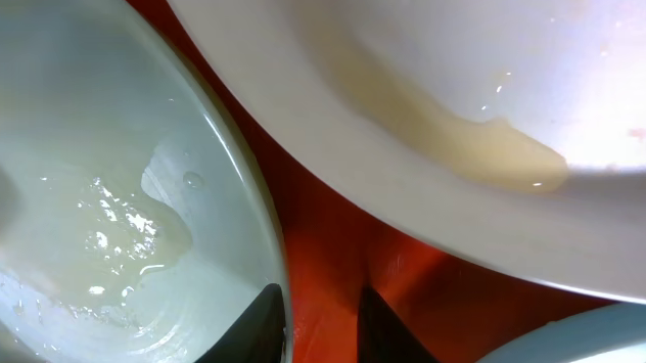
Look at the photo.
Query: Which is nearer to the camera, would you say: the spot at [65, 66] or the cream plate located at [455, 79]? Use a full sentence.
Result: Between the spot at [65, 66] and the cream plate located at [455, 79], the one more in the foreground is the cream plate located at [455, 79].
Query: Report the point-to-point distance between the cream plate located at [455, 79] and the spot at [40, 330]. Use a full sentence.
Result: Measured point to point, the cream plate located at [455, 79] and the spot at [40, 330] are 0.187 metres apart.
Query: Estimate the distance from the camera to the spot at [549, 182]. Use a full sentence.
Result: Seen from the camera, the spot at [549, 182] lies at a depth of 0.073 metres.
Query: how far away is the spot at [40, 330] from the camera in this shot
Use a full sentence.
Result: The distance from the camera to the spot at [40, 330] is 0.141 metres.
